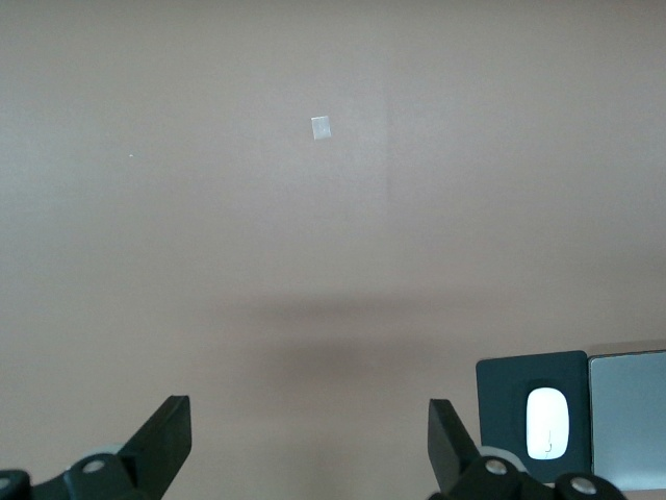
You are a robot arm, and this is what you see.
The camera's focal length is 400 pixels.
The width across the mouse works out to 0.059 m.
